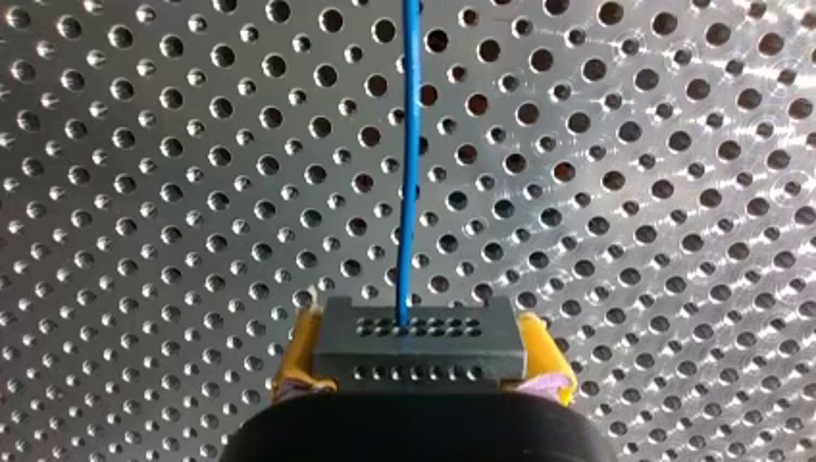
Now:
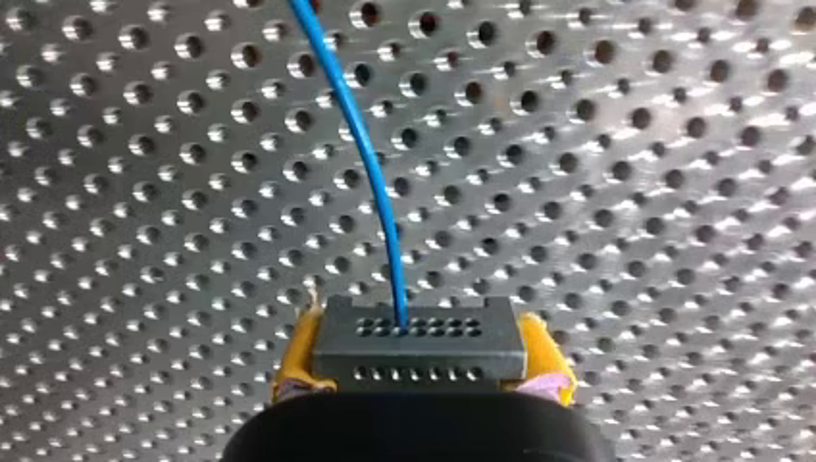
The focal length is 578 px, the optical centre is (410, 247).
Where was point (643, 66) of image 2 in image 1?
[794, 219]
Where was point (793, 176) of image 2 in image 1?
out of view
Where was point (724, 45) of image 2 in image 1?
out of view
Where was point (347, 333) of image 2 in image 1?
on the gripper
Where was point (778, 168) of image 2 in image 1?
out of view
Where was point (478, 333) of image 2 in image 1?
on the gripper
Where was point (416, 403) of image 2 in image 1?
on the gripper
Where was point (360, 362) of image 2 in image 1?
on the gripper
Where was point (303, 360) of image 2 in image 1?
on the gripper
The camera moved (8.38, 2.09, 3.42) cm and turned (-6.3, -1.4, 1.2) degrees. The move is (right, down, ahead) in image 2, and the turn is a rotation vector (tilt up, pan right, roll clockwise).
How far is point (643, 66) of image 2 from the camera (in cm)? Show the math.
Match in image 1: (794, 219)
Lens distortion: small
With the camera's turn undone = (794, 219) rotated by (6.3, 1.4, -1.2) degrees = (818, 145)
Parallax in x = 818 - 643 = 175 px
Pixels from centre = 818 - 410 = 408 px
Depth = (focal length * move right - pixels from centre * move ahead) / parallax = (578 * 8.38 - 408 * 3.42) / 175 = (4843.64 - 1395.36) / 175 = 3448.28 / 175 = 19.7 cm
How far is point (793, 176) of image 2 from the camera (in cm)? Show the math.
Match in image 1: out of view, so can't triangulate
Depth: about 21.3 cm
